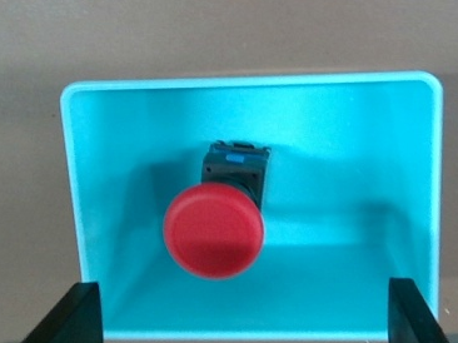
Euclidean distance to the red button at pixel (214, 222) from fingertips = 3.1 centimetres
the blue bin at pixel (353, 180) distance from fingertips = 10.7 centimetres
